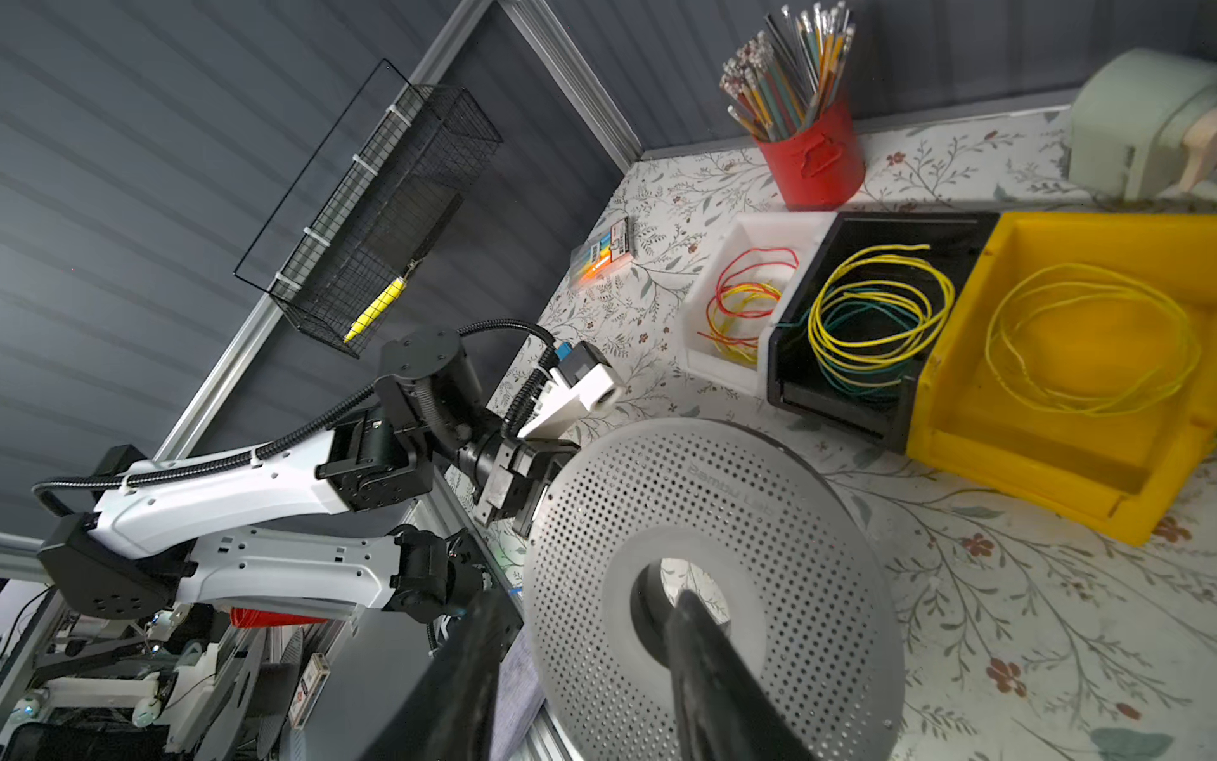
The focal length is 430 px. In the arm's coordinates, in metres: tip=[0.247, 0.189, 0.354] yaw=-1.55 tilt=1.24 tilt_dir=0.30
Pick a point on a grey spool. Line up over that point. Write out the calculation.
Grey spool: at (691, 489)
Where the gripper would land: (797, 673)
Offset right in the picture ≈ -0.019 m
Offset up in the picture ≈ 0.072 m
Picture right, in the arm's axes = (cos(yaw), sin(yaw)) = (cos(-1.55), sin(-1.55)) = (0.021, -1.000)
Picture up, in the arm's axes = (-sin(yaw), cos(yaw)) = (1.000, 0.021)
Move = offset right × picture right + offset up × picture up = -0.019 × (0.021, -1.000) + 0.072 × (1.000, 0.021) = (0.072, 0.021) m
New position = tip + move = (0.247, 0.189) + (0.072, 0.021) = (0.319, 0.210) m
Length of the move = √(0.072² + 0.021²) = 0.075 m
Lined up to begin with (within 0.02 m)? 0.075 ≥ 0.02, so no
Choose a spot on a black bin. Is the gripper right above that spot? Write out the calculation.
Black bin: at (957, 233)
Where the gripper would land: (797, 673)
Offset right in the picture ≈ 0.178 m
Offset up in the picture ≈ 0.272 m
Picture right, in the arm's axes = (cos(yaw), sin(yaw)) = (cos(-1.55), sin(-1.55)) = (0.021, -1.000)
Picture up, in the arm's axes = (-sin(yaw), cos(yaw)) = (1.000, 0.021)
Move = offset right × picture right + offset up × picture up = 0.178 × (0.021, -1.000) + 0.272 × (1.000, 0.021) = (0.276, -0.172) m
New position = tip + move = (0.247, 0.189) + (0.276, -0.172) = (0.523, 0.017) m
Length of the move = √(0.276² + (-0.172)²) = 0.325 m
Lined up (within 0.02 m)? 0.325 ≥ 0.02, so no
